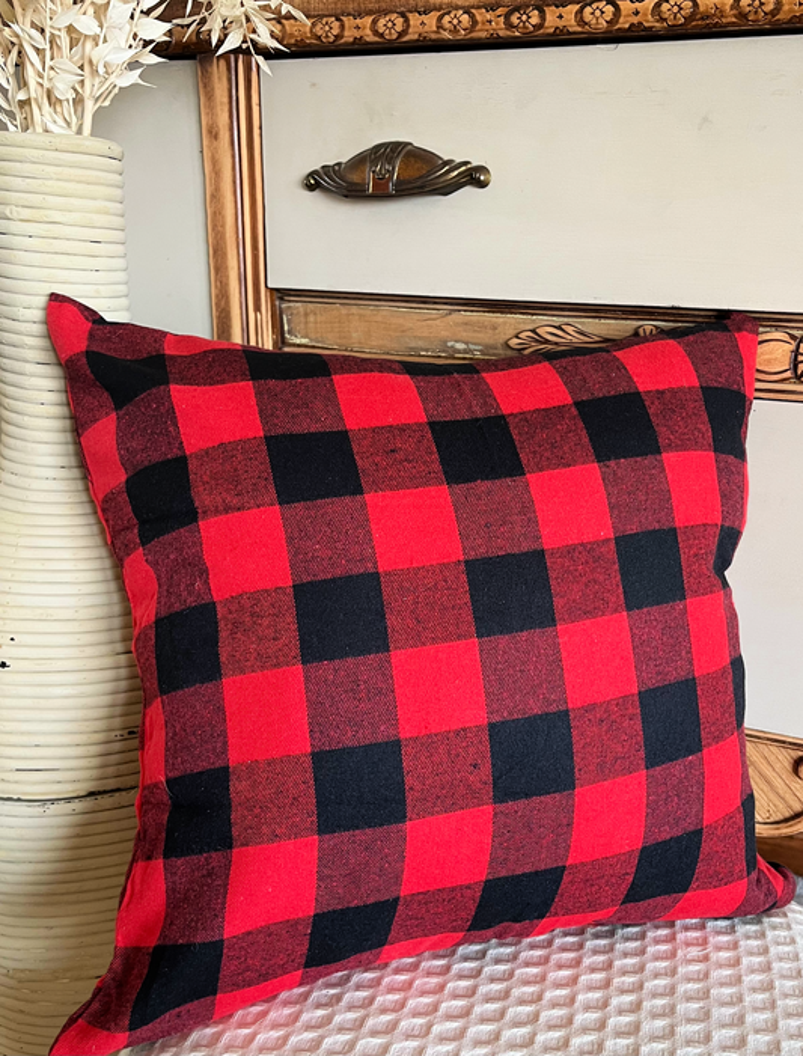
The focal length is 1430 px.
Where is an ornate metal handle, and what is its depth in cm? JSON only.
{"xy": [396, 173], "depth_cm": 96.0}
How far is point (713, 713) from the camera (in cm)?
80.6
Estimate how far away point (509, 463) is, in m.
0.798
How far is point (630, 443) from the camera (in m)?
0.811
